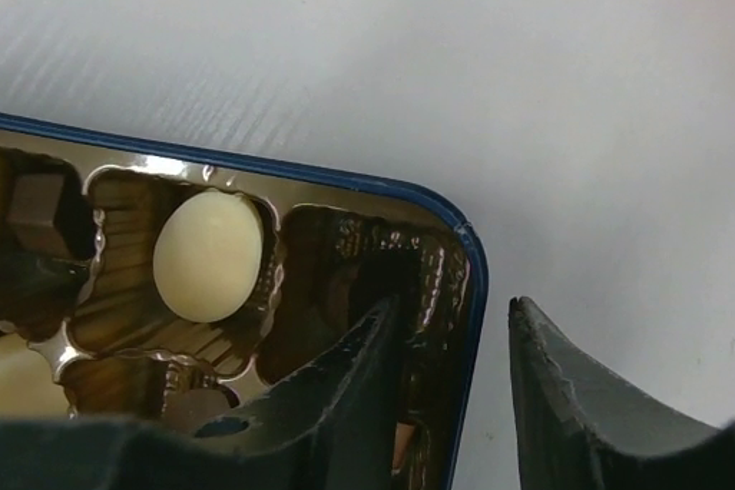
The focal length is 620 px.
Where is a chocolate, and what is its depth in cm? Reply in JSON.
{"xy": [52, 228], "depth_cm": 15.5}
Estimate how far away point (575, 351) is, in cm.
10.5
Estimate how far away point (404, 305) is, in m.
0.14
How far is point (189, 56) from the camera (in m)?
0.18
